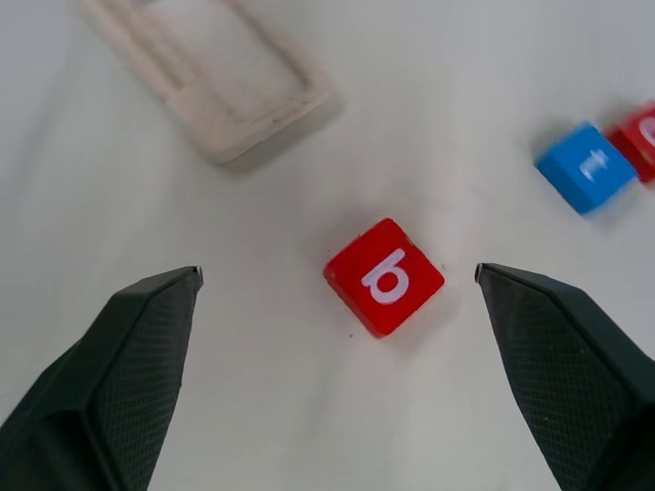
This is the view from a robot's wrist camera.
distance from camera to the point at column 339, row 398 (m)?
0.159
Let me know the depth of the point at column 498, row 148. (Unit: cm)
19.3
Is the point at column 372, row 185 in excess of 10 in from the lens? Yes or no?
no
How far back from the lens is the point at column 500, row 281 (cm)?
9.5
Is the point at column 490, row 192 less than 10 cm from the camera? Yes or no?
no
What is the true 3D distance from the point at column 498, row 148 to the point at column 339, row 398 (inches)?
5.4
